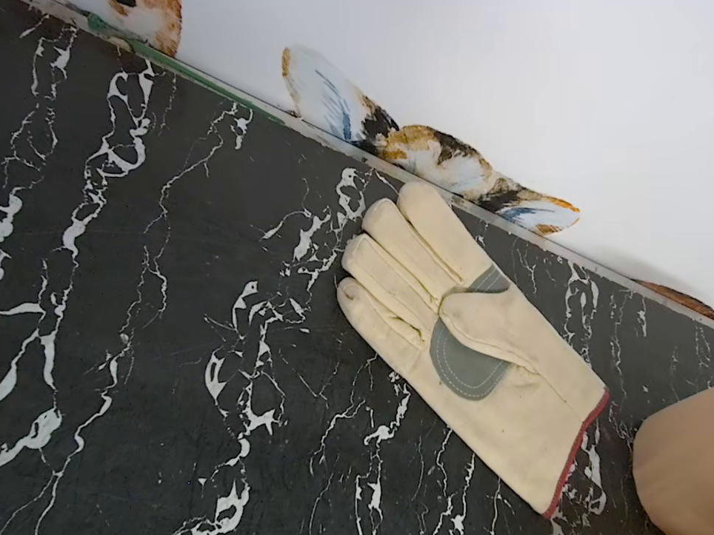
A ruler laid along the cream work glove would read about 0.245 m.
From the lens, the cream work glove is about 0.383 m away.
